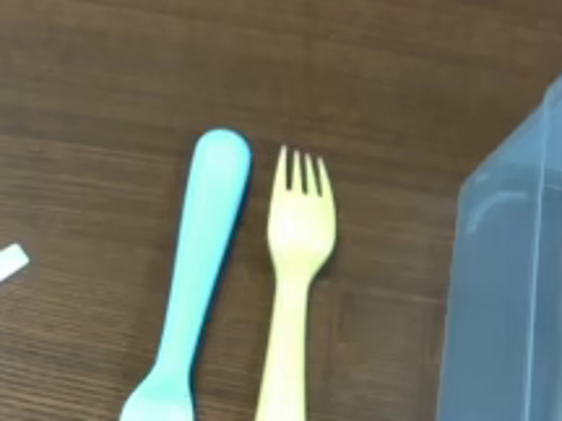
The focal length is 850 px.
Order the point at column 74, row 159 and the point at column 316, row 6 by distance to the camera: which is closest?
point at column 74, row 159

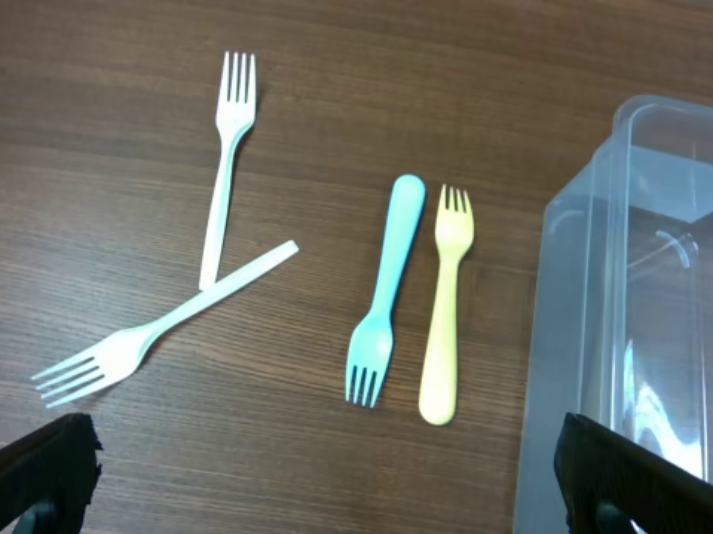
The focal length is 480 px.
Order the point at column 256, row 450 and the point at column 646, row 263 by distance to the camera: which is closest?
point at column 256, row 450

